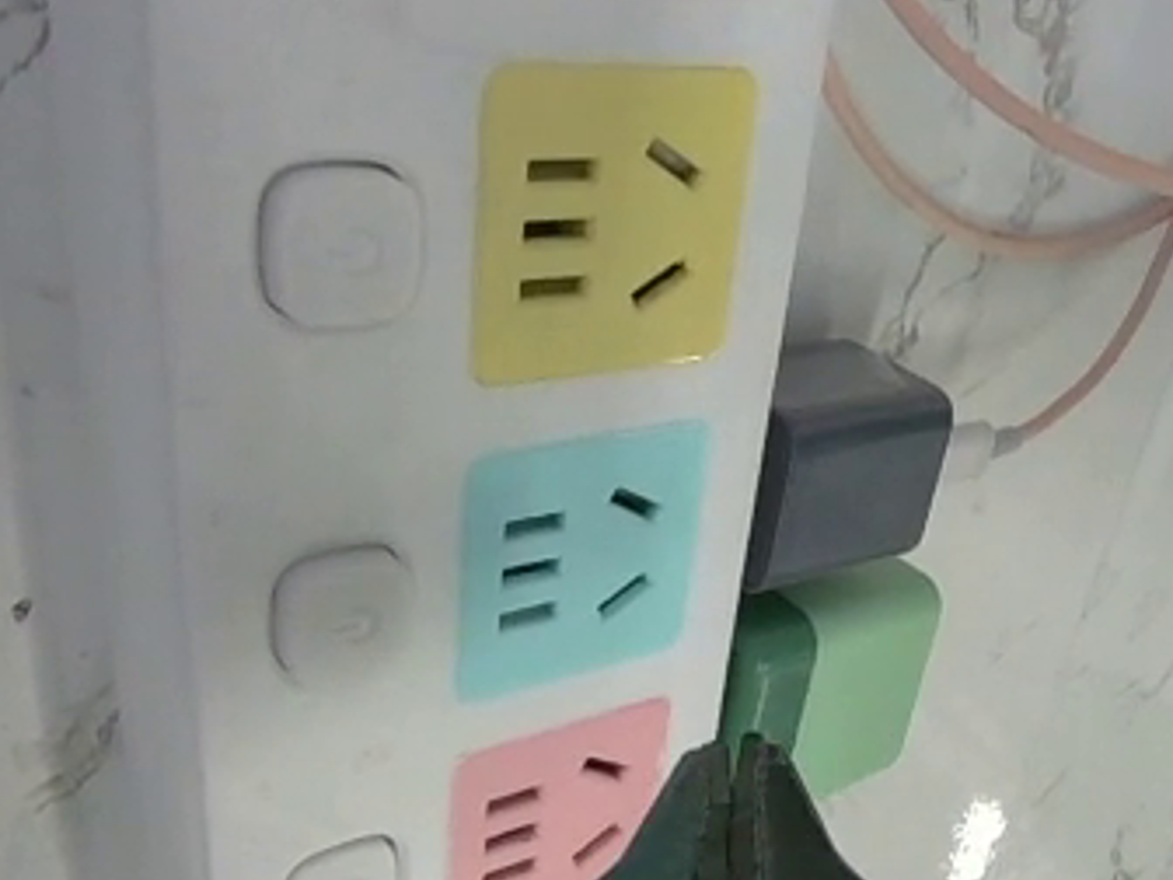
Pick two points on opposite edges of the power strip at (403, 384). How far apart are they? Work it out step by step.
Real size ≈ 7.8 cm
Endpoints: (89, 384), (769, 384)
Size in the image = 769 − 89 = 680 px
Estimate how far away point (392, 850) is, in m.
0.174
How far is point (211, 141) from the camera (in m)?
0.119
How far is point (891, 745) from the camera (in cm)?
24.1
